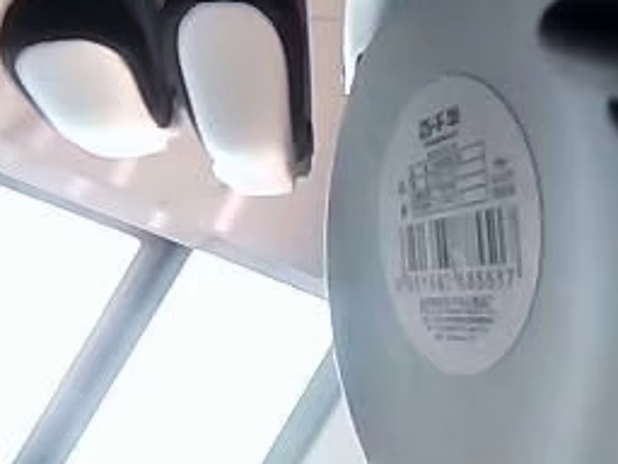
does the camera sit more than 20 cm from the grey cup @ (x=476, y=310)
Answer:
Nope
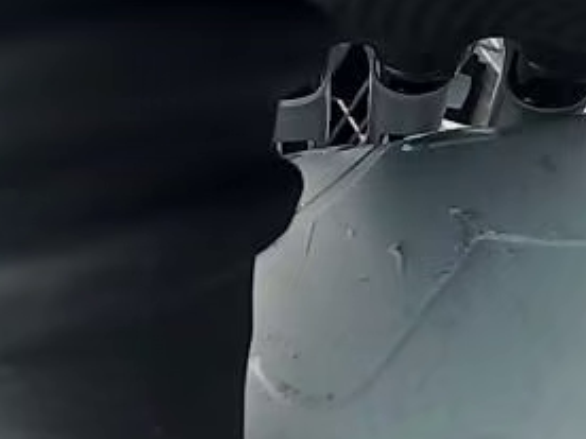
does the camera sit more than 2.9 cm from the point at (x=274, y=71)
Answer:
Yep
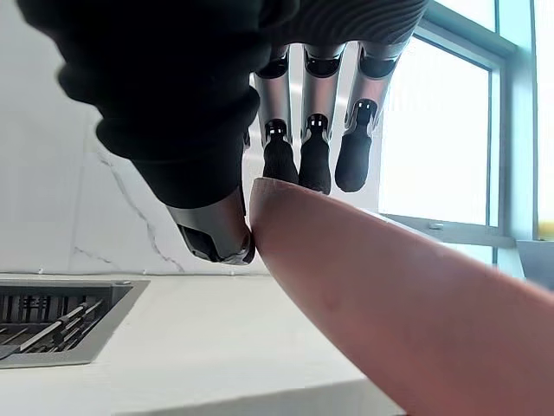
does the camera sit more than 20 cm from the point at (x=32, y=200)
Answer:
Yep
